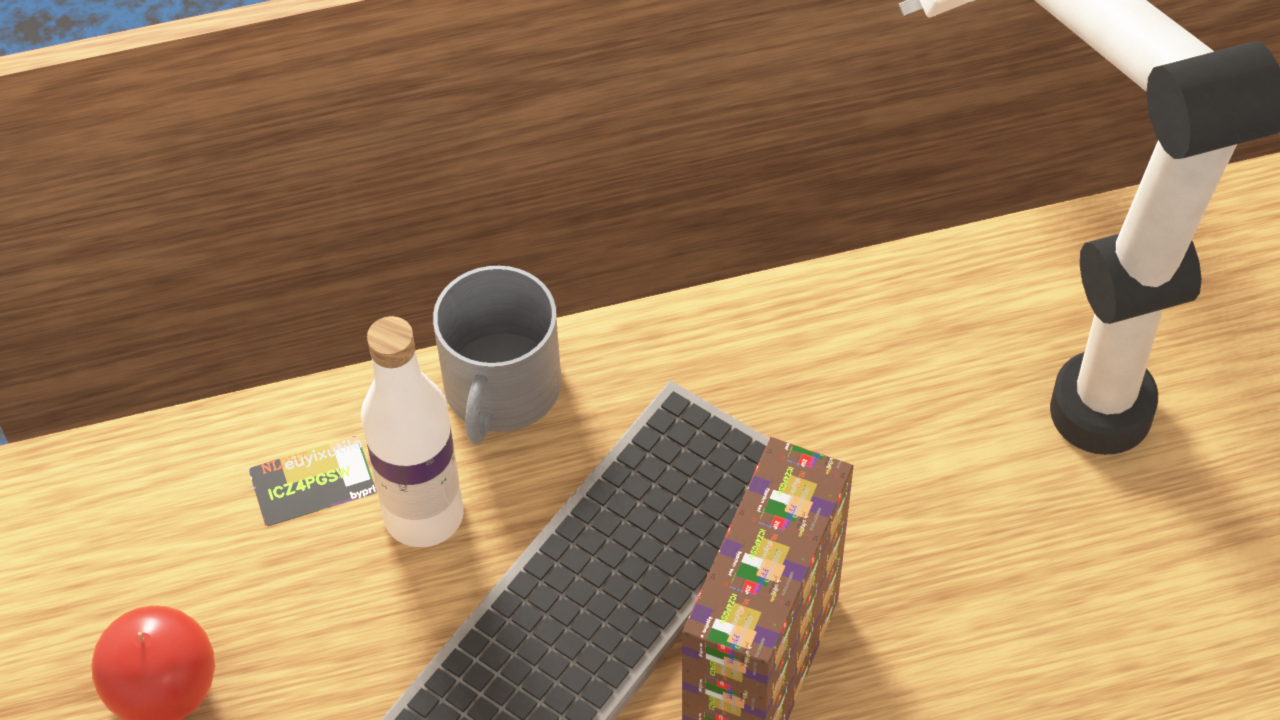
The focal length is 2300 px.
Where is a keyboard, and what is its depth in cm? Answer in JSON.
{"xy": [600, 577], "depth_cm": 165.3}
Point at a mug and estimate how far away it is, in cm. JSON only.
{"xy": [498, 333], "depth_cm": 178.9}
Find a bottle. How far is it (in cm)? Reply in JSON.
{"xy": [409, 441], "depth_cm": 157.2}
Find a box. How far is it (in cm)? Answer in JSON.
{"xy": [768, 590], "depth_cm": 145.2}
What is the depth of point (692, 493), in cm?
169.1
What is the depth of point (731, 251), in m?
2.223
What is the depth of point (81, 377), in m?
2.113
